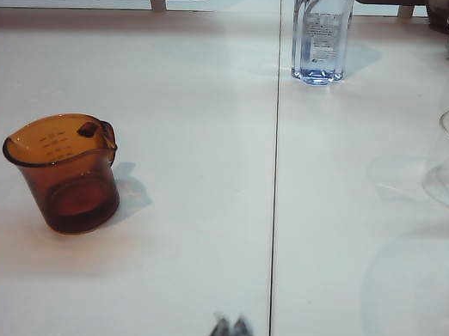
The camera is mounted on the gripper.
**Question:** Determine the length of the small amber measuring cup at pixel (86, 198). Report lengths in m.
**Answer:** 0.081 metres

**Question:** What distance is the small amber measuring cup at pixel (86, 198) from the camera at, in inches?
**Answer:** 10.0 inches

